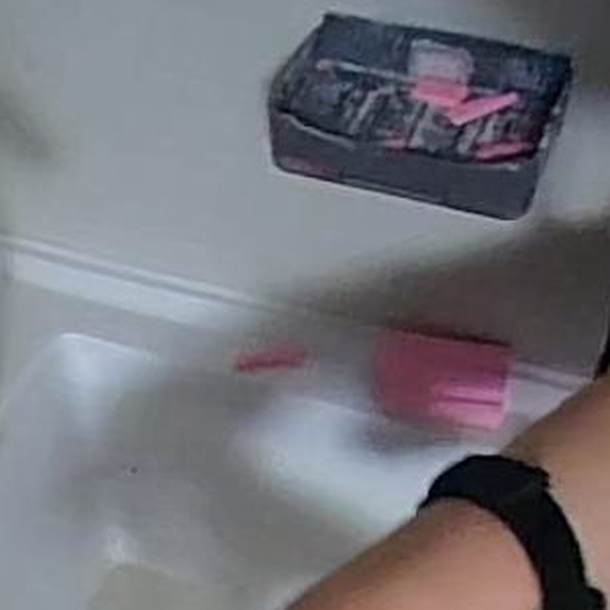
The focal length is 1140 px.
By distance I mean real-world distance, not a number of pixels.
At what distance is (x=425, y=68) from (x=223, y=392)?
247 millimetres

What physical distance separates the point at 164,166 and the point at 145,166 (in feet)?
0.045

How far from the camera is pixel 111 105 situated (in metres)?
0.713

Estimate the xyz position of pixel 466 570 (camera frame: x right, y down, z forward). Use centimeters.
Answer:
(5.1, 8.4, 35.7)

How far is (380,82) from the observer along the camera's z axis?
60.8cm

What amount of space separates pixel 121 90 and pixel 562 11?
27.1 centimetres

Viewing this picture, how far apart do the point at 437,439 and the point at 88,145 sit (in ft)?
0.956

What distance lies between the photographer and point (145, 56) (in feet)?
2.215

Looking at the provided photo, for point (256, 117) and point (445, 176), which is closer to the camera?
point (445, 176)

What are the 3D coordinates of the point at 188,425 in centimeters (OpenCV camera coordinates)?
(-7.7, 7.9, 74.5)

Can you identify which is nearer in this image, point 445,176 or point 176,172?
point 445,176

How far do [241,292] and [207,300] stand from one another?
0.025 metres

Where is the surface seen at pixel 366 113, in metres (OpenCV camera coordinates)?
(0.030, -0.096, 0.590)

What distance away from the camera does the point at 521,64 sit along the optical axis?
1.934 ft

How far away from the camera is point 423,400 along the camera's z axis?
704 millimetres

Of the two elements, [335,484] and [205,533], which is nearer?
[335,484]

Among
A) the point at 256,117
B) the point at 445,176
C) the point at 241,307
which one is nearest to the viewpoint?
the point at 445,176

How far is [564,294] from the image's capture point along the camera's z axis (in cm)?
67.8

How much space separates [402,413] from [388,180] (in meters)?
0.193

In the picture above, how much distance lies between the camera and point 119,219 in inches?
30.28

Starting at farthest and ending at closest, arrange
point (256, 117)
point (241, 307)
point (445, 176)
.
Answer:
point (241, 307)
point (256, 117)
point (445, 176)

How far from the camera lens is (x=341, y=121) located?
58.5cm

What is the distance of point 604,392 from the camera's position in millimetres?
420
